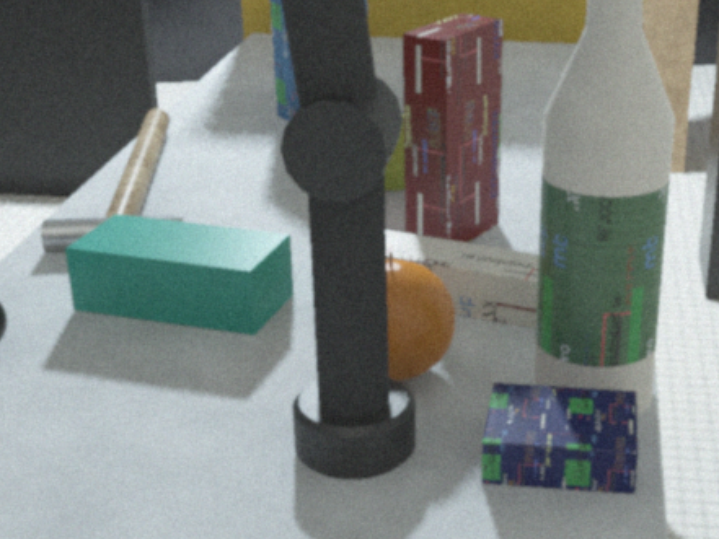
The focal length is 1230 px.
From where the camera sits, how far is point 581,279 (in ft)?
2.342

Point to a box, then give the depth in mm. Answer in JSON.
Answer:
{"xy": [561, 438], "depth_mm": 684}

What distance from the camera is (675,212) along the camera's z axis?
2.863 metres

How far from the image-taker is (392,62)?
5.058ft

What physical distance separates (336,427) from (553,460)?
123 millimetres

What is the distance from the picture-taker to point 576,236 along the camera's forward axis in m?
0.705

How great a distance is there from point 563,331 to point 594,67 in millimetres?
160

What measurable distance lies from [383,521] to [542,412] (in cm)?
11.5

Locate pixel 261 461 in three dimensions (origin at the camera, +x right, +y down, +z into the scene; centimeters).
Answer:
(-5.7, 11.2, 72.7)

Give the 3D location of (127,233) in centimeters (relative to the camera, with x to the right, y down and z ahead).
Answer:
(-16.9, -2.6, 92.1)

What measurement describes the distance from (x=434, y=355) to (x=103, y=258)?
0.852 ft

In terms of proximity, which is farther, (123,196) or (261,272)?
(123,196)

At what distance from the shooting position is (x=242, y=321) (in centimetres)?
87.2

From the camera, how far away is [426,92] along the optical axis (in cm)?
94.3

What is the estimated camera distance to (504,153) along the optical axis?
3.993 ft

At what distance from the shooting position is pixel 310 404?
2.348ft
